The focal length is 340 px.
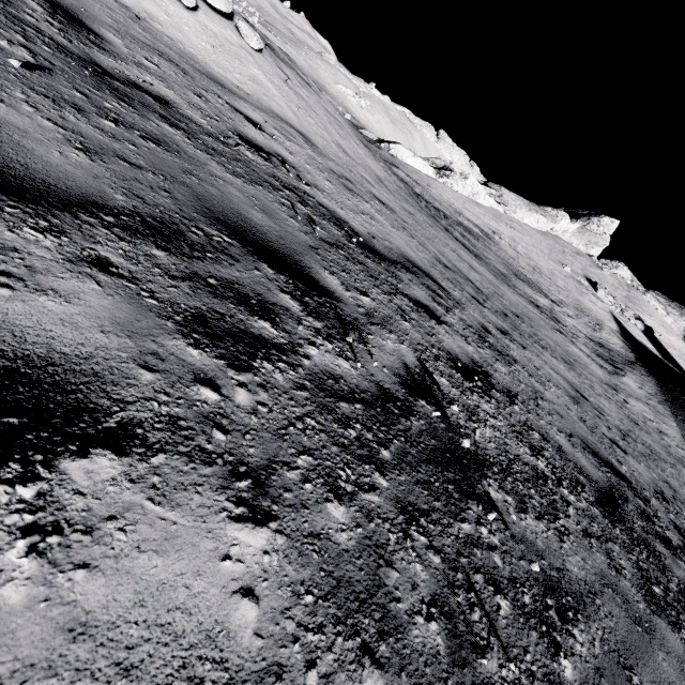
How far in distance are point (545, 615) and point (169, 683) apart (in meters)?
1.70

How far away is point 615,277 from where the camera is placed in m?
39.3

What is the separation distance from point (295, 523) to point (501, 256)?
80.2 ft

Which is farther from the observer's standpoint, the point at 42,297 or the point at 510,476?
the point at 510,476

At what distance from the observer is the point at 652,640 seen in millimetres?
2119

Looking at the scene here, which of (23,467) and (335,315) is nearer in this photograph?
(23,467)

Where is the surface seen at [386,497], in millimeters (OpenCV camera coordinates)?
(197, 687, 1521)

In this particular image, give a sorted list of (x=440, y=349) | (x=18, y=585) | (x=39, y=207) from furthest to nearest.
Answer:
(x=440, y=349)
(x=39, y=207)
(x=18, y=585)

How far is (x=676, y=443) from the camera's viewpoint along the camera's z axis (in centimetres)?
1332

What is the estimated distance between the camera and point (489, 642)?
1281 mm

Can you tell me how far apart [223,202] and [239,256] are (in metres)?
0.79

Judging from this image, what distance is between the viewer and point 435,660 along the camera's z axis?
1.08 metres

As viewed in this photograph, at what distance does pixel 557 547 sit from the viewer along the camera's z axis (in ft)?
7.32

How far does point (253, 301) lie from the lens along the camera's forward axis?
200cm

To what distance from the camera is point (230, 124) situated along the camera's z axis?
15.4 ft

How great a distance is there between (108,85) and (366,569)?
14.0ft

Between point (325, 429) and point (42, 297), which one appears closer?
point (42, 297)

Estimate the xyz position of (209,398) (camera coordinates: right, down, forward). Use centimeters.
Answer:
(-50, 21, 129)

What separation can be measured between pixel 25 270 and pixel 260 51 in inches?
424

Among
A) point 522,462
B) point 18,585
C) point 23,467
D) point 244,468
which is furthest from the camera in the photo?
point 522,462

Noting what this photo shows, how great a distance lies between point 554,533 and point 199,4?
1136 cm

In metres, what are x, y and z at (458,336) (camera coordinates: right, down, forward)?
(1.55, -0.08, 4.56)

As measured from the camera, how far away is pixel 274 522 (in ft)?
3.55
